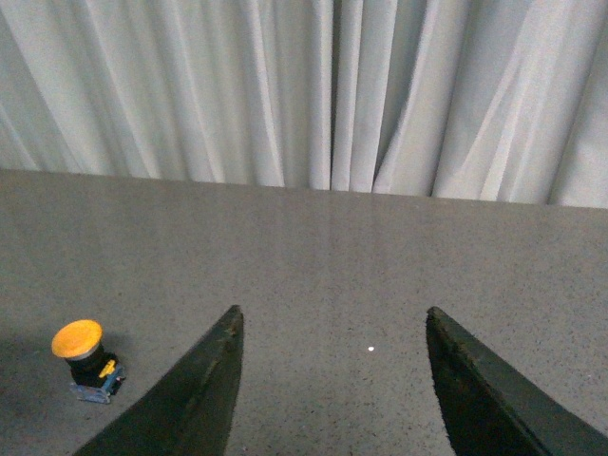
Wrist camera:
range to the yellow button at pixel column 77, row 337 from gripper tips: 29.6 cm
